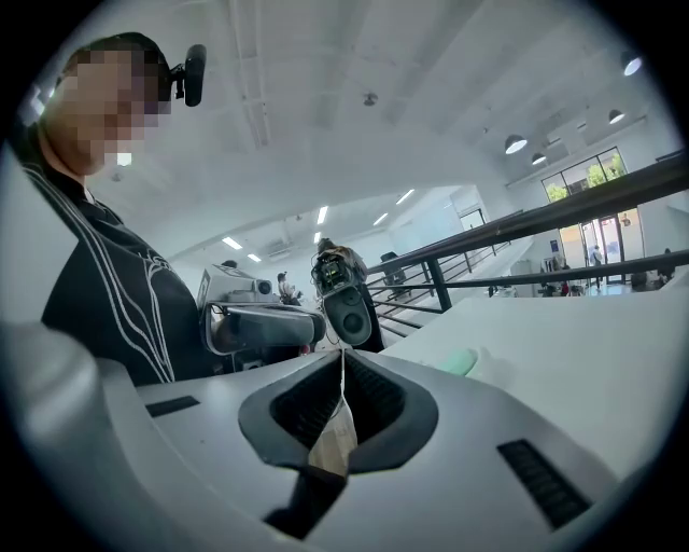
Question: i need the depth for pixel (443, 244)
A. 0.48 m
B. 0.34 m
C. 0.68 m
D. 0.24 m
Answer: C.

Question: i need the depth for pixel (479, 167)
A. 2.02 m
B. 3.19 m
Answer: B.

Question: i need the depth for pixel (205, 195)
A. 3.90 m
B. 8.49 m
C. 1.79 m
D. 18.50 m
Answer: C.

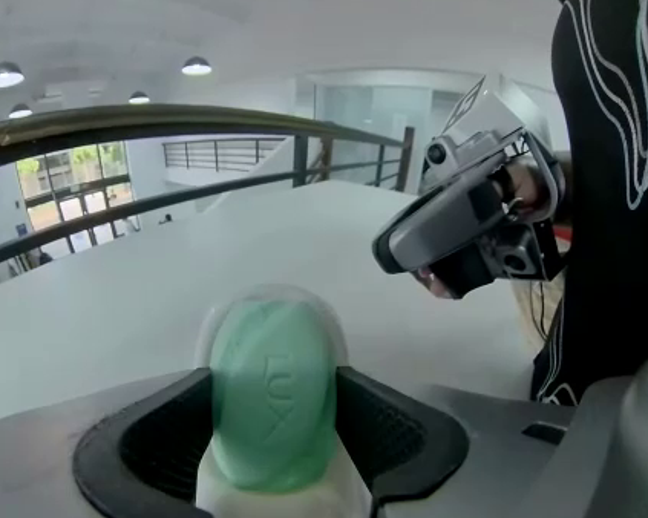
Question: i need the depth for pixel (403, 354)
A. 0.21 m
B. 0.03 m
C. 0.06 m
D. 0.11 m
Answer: A.

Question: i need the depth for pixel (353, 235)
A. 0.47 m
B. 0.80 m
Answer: A.

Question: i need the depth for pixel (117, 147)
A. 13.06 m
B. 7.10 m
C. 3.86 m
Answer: C.

